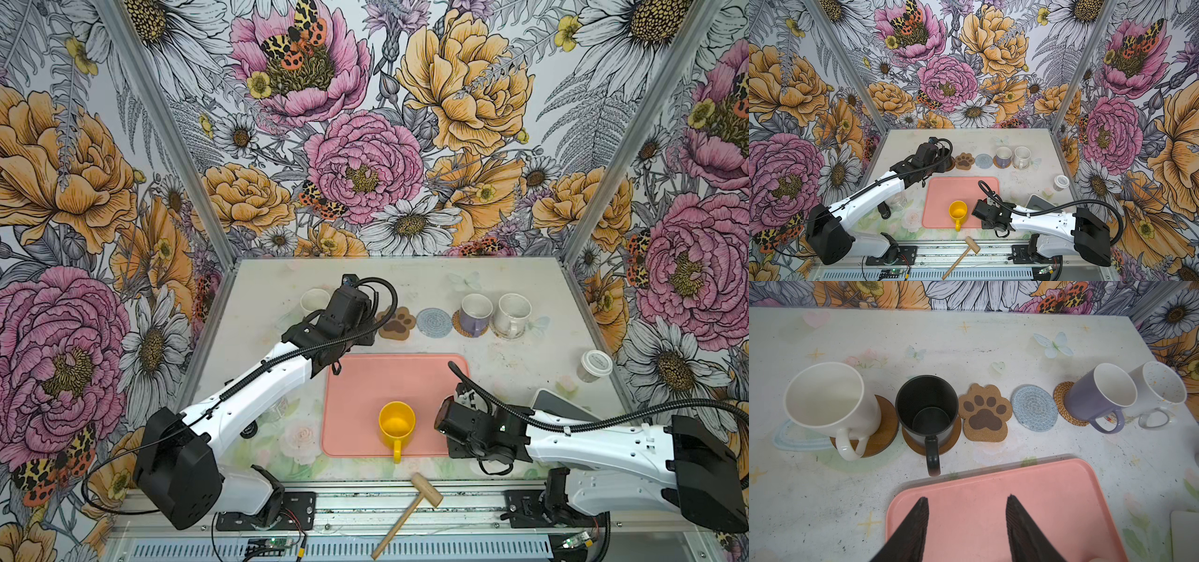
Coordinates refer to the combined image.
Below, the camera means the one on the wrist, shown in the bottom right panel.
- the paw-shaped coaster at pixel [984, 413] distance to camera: 12.8 inches.
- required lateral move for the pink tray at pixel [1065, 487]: Right.
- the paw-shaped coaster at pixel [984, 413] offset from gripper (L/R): Right 1.2 inches.
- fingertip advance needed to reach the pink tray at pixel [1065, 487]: 5.8 inches.
